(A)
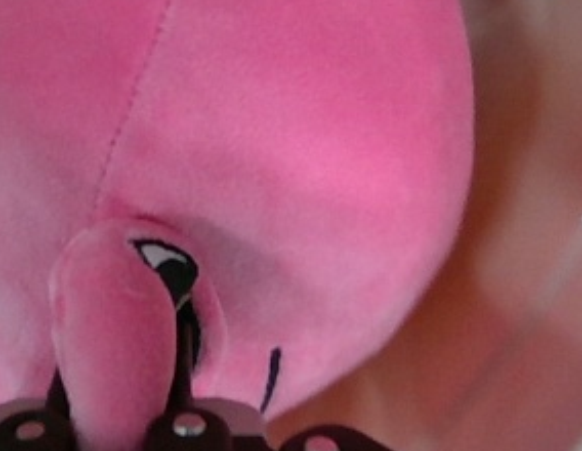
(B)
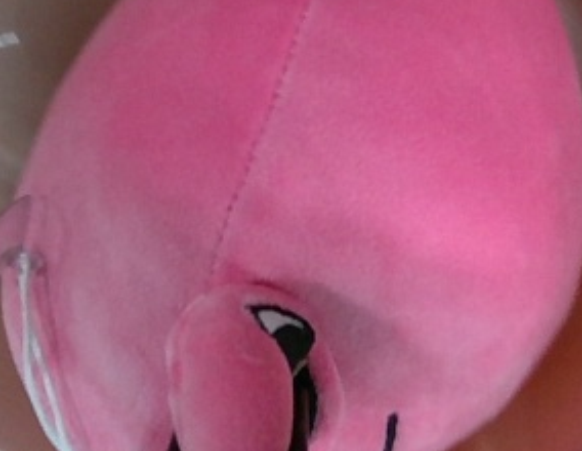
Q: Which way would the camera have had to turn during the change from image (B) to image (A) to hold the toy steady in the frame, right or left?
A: Left
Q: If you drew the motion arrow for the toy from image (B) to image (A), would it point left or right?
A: Left
